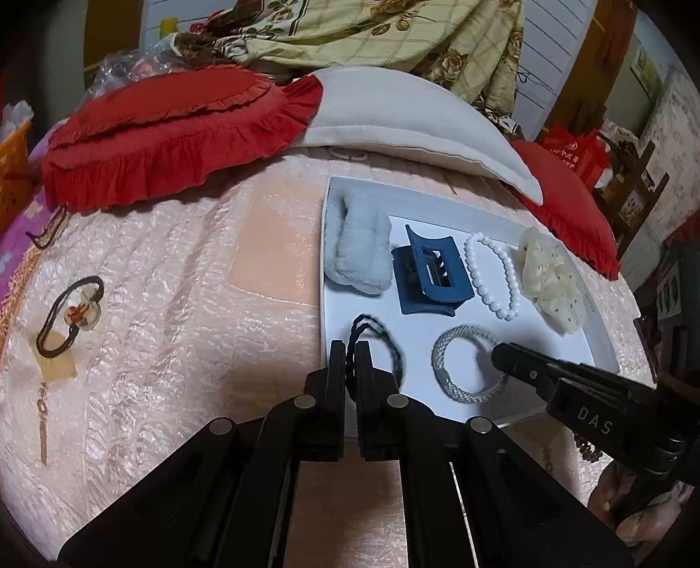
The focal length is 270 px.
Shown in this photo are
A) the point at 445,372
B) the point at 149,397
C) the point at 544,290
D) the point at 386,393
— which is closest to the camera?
the point at 386,393

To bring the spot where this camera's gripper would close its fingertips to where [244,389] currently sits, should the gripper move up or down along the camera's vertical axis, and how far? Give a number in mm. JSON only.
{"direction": "down", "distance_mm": 22}

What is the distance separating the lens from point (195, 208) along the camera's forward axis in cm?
20.6

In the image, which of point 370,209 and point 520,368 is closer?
point 520,368

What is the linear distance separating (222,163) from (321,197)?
0.10 m

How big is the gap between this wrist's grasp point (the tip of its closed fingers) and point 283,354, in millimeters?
44

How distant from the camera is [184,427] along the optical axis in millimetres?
112

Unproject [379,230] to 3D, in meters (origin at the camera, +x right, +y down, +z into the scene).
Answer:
(0.023, -0.039, 0.185)

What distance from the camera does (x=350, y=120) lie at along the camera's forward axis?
270 millimetres

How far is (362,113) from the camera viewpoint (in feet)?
0.88

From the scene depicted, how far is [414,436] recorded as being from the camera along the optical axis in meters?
0.06

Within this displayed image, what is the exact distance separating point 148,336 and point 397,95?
1.210ft

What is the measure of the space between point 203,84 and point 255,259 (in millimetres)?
235

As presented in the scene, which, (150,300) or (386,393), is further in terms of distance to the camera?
(150,300)

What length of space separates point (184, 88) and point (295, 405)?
32.3 centimetres

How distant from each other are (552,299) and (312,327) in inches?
9.48

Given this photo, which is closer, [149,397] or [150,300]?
[149,397]

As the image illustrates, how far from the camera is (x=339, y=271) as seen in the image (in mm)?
165

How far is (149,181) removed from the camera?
0.17 meters

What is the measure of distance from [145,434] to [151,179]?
198mm

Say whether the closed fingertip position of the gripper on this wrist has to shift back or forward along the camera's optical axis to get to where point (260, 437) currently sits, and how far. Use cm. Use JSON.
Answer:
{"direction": "back", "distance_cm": 6.7}

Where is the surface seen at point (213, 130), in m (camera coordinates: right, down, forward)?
(-0.116, -0.137, 0.187)

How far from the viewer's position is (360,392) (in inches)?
3.44

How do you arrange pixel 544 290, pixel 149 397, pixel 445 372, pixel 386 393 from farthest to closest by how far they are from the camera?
pixel 544 290, pixel 445 372, pixel 149 397, pixel 386 393

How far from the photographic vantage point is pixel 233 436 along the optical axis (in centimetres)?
6.4

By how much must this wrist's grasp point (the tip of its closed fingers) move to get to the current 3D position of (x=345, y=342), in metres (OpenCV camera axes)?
(0.000, 0.001, 0.037)

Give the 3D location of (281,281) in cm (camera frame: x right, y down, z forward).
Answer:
(-4.5, -0.3, 18.3)
